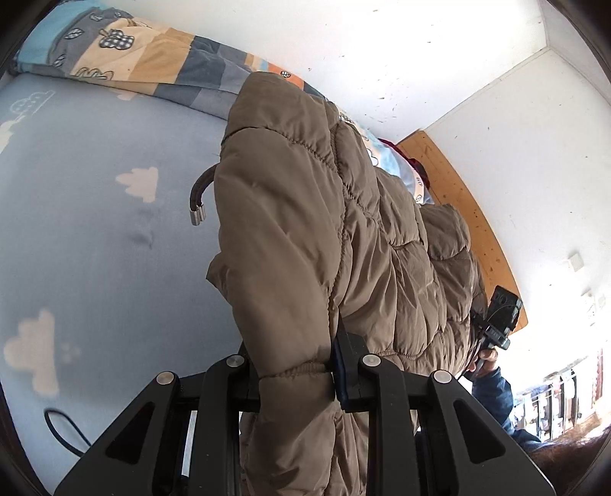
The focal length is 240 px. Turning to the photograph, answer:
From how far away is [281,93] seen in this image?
8.0cm

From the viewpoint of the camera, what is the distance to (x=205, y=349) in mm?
240

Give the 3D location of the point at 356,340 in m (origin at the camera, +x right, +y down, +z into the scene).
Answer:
(0.021, 0.035, 0.088)

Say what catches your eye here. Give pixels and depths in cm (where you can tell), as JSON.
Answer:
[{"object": "light blue cloud-print sheet", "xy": [96, 237]}, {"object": "wooden headboard", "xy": [470, 214], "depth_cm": 102.5}, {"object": "brown quilted puffer jacket", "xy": [344, 237]}]

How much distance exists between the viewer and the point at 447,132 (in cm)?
113.7

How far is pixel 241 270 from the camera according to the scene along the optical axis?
62mm

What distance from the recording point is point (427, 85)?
91.2 centimetres

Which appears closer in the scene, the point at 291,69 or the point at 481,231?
the point at 291,69

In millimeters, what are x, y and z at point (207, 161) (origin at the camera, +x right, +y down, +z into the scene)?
(-176, -170, 377)

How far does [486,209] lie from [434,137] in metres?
0.57

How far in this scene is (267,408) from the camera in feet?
0.20

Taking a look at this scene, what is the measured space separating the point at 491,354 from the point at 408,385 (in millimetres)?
429

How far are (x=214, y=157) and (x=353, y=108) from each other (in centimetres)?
96.3

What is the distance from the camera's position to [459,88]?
918 mm

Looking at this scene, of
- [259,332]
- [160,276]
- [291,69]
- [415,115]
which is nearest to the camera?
[259,332]

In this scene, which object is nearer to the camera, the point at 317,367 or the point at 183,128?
the point at 317,367

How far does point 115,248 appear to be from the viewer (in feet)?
0.69

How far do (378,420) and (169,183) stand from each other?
37.2 cm
